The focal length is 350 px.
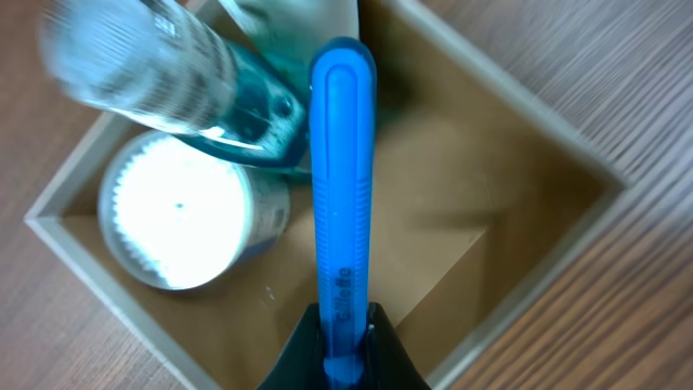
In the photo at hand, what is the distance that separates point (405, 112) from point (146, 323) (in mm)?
194

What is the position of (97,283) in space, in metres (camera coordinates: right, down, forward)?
(-0.118, 0.041, 0.165)

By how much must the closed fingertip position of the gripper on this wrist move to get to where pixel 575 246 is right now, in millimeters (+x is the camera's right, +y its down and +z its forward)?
(88, -14, 38)

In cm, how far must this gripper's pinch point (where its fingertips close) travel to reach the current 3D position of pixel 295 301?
16.5

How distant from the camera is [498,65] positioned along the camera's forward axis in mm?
232

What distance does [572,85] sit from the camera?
0.742 ft

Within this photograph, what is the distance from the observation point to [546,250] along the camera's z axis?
0.487 feet

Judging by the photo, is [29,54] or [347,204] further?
[29,54]

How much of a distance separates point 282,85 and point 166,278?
0.121 m

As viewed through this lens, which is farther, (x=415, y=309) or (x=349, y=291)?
(x=415, y=309)

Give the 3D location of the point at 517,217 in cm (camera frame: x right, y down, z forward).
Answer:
(11.2, 1.4, 23.0)

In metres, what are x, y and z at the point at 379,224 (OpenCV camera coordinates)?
(0.022, 0.020, 0.242)

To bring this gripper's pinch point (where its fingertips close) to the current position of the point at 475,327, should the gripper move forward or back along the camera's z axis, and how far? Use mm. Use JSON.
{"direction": "forward", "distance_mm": 54}

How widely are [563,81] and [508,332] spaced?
0.553ft

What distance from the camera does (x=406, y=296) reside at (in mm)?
240

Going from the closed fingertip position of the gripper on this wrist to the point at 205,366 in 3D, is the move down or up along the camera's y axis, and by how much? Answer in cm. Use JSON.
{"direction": "down", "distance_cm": 5.3}

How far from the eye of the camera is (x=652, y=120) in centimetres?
22.0

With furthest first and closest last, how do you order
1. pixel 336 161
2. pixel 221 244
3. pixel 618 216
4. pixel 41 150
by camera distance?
pixel 41 150 → pixel 618 216 → pixel 221 244 → pixel 336 161

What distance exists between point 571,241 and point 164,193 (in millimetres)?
186

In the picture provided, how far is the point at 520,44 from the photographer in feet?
0.755

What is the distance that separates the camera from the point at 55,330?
0.279 metres

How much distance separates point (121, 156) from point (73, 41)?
112 mm

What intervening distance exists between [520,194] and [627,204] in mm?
66

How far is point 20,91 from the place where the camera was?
0.282m

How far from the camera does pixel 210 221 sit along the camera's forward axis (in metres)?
0.176

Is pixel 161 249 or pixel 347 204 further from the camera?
pixel 161 249

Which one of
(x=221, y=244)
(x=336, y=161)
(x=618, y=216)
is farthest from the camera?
(x=618, y=216)
